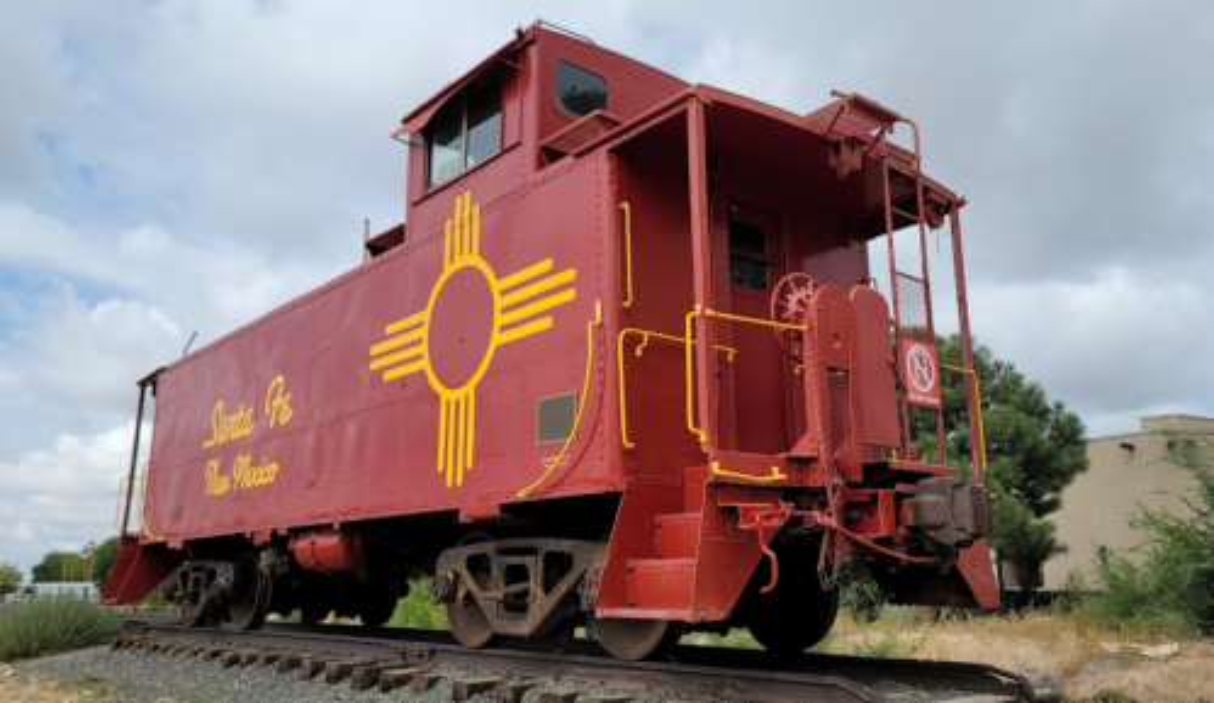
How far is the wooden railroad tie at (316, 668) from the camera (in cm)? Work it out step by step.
Edge pixels: (302, 660), (339, 660)
Real size ≈ 30.1 cm
Size in pixels = 339 - 302 = 37 px
Focal length ≈ 970 px
Distance = focal length × real size / size in pixels = 970 × 30.1 / 37 = 789.1 cm
